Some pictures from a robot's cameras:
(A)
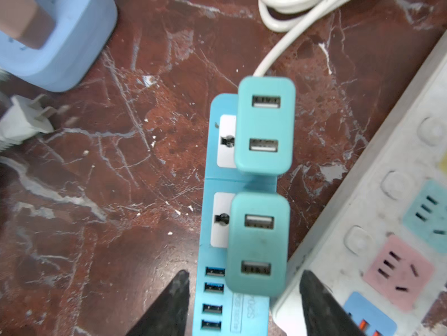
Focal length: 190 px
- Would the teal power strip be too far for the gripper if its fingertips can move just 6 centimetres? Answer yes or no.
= No.
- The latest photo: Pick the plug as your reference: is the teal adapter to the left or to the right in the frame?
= right
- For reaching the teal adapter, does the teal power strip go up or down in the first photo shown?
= up
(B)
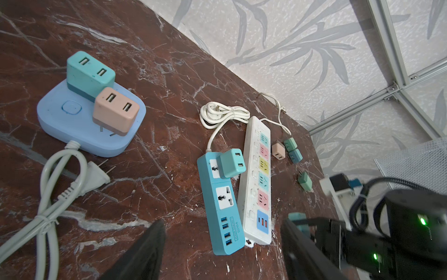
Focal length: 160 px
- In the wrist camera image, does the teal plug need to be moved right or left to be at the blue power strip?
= right
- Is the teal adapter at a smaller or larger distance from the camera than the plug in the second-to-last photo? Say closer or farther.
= closer
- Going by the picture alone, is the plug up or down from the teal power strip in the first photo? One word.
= up
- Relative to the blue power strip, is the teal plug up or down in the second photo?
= up
